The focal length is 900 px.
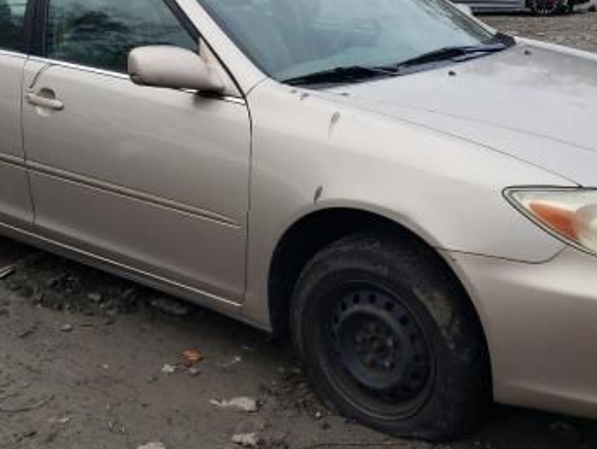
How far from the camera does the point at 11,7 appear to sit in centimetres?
398

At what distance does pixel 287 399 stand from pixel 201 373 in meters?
0.39

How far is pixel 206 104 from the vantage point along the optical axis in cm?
316

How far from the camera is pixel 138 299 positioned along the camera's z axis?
4.09 m

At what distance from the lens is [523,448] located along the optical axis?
2908 millimetres

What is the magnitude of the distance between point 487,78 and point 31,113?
1856 mm

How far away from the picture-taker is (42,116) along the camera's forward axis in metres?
3.69

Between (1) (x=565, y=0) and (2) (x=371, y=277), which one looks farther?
(1) (x=565, y=0)

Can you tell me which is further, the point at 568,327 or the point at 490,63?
the point at 490,63

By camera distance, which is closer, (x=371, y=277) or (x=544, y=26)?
(x=371, y=277)

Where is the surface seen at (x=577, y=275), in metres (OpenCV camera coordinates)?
(0.76, 0.14, 2.45)

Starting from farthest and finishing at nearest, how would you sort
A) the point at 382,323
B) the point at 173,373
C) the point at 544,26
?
the point at 544,26 > the point at 173,373 > the point at 382,323

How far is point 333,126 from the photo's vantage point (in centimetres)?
288

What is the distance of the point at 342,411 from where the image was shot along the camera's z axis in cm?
308

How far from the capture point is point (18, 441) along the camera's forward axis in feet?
9.95

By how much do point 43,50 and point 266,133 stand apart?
1.31 metres

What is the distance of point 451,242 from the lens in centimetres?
260

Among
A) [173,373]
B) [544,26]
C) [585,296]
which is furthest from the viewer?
[544,26]

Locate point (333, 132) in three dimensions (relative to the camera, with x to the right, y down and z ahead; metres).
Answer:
(0.11, -0.29, 2.87)

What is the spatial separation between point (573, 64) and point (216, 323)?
1.84m

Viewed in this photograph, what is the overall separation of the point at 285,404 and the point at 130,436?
548mm

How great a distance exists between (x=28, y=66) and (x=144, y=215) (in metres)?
0.91

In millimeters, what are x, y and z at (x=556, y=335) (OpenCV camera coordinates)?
(710, 305, 2500)
